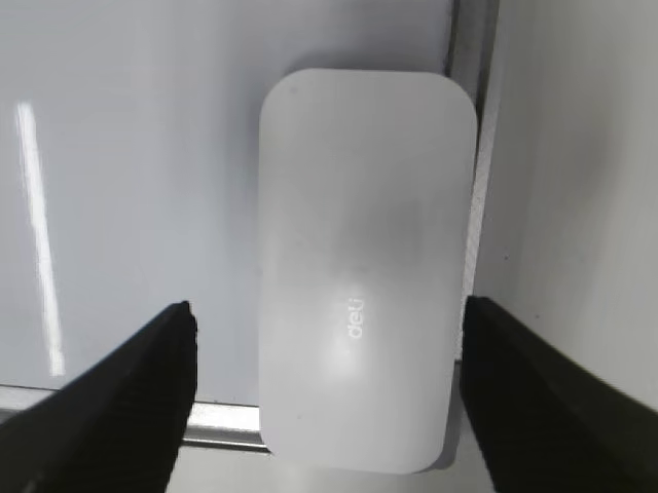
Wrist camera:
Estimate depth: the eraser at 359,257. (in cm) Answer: 14.9 cm
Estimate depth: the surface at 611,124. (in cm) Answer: 16.8 cm
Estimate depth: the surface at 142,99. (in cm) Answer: 17.1 cm
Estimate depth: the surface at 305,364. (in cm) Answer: 15.9 cm
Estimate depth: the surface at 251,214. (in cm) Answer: 17.8 cm
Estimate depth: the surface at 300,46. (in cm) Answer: 16.1 cm
